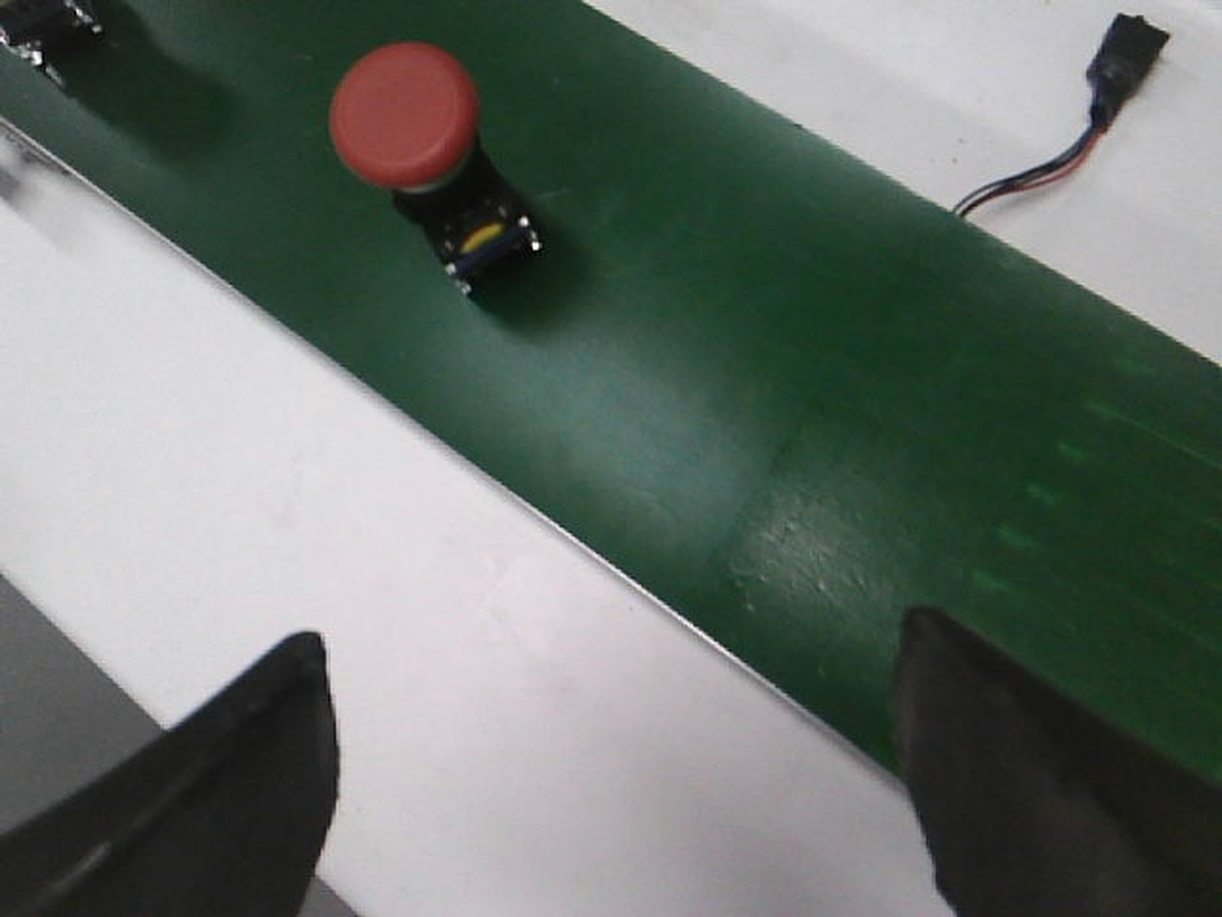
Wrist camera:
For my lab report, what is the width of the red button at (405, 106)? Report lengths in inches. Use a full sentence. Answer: The red button at (405, 106) is approximately 1.5 inches in width.
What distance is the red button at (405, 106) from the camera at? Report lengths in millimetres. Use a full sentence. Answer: In camera coordinates, the red button at (405, 106) has a depth of 237 millimetres.
